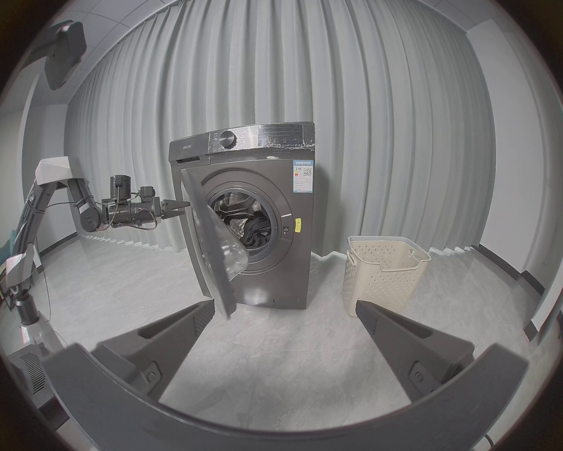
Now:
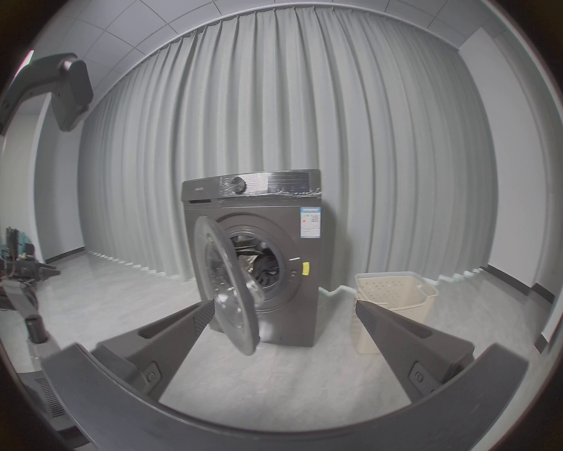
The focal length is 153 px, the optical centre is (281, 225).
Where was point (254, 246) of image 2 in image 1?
[245, 209]
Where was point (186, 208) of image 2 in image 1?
[173, 169]
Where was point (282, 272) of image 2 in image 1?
[274, 230]
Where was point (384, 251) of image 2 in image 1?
[377, 218]
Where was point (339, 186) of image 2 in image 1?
[333, 150]
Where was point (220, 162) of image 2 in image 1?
[209, 125]
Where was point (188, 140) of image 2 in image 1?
[176, 106]
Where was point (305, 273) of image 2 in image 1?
[297, 230]
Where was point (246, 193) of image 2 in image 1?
[236, 147]
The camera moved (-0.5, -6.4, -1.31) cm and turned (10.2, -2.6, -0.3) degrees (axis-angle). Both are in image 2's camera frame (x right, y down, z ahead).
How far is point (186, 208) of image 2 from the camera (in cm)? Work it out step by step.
Same point in image 1: (173, 169)
Lens distortion: too large to triangulate
Depth by eye ≈ 60.8 cm
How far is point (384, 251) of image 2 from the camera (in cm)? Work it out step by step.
Same point in image 1: (377, 218)
Lens distortion: too large to triangulate
Depth by eye ≈ 103.3 cm
